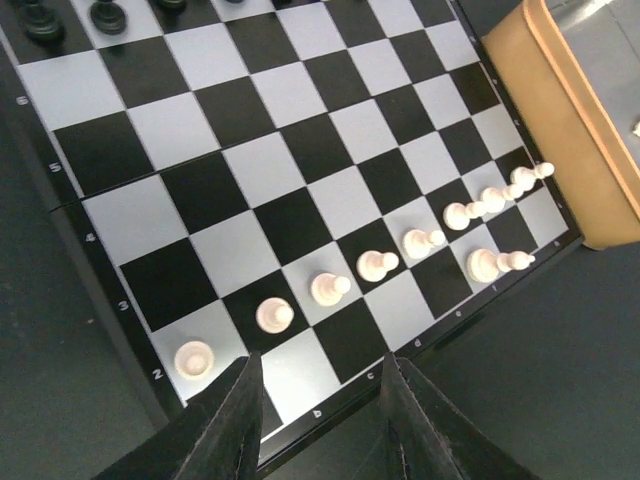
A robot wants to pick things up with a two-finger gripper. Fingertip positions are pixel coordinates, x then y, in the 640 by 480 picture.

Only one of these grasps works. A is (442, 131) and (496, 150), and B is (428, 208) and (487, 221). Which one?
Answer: B

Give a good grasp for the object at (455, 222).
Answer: [[446, 188], [468, 242]]

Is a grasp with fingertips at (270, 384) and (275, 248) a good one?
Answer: Yes

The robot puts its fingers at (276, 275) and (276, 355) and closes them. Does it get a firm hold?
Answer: Yes

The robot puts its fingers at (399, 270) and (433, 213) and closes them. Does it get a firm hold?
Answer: Yes

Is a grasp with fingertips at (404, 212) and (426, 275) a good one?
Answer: Yes

